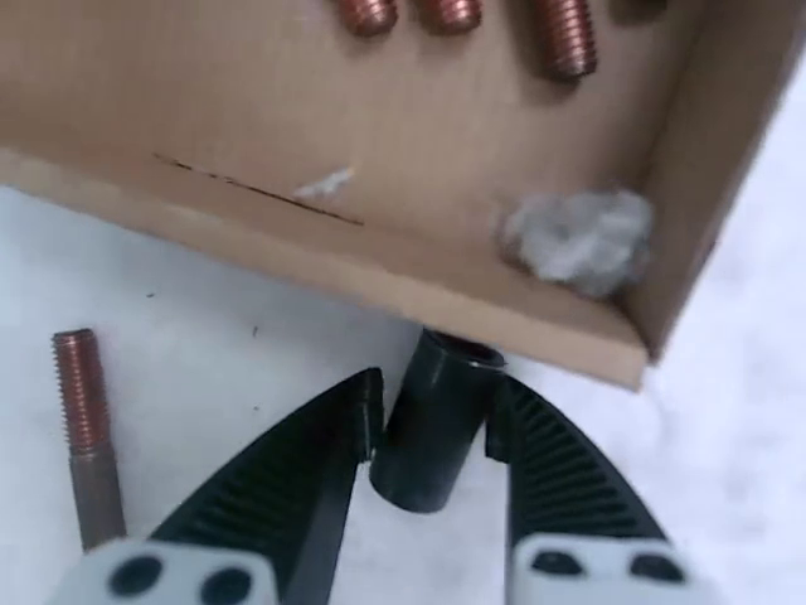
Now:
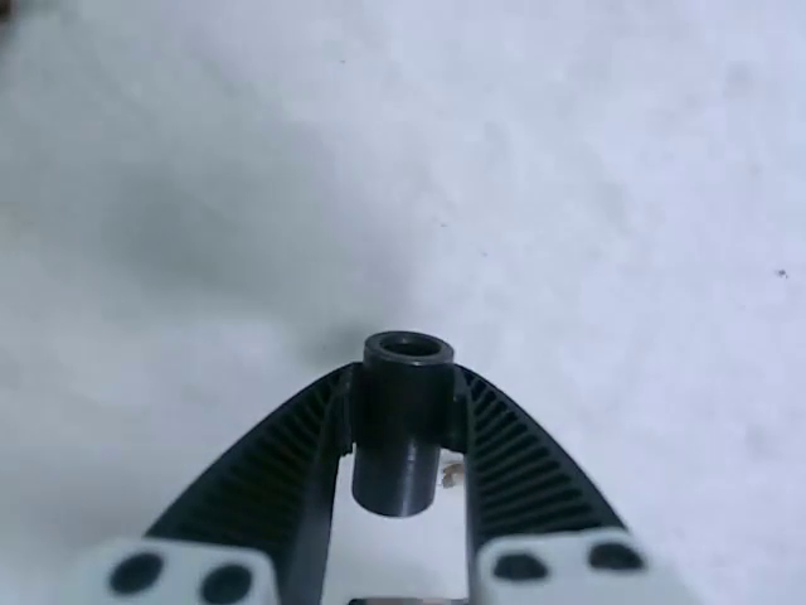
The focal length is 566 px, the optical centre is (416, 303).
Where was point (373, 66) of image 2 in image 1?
out of view
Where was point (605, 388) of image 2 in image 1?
out of view
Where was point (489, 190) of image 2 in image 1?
out of view
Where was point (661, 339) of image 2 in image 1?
out of view
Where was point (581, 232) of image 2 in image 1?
out of view
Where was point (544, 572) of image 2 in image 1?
on the gripper
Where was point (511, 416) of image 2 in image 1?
on the gripper
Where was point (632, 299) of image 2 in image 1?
out of view
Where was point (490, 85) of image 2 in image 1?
out of view
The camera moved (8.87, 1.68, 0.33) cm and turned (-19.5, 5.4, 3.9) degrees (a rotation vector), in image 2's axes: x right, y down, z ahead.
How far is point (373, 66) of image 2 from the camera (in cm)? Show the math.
Match in image 1: out of view, so can't triangulate
Estimated depth: about 10.2 cm
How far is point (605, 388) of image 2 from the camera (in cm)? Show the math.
Match in image 1: out of view, so can't triangulate
Estimated depth: about 13.9 cm
